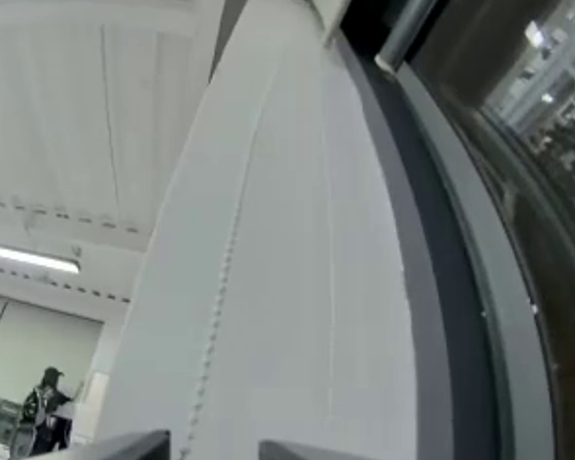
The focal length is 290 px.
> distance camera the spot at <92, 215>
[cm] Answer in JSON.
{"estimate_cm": 215.8}
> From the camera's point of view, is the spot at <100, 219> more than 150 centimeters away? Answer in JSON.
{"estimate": true}
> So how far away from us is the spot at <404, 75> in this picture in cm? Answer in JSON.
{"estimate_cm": 44.0}
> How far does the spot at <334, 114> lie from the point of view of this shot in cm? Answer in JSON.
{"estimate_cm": 40.7}
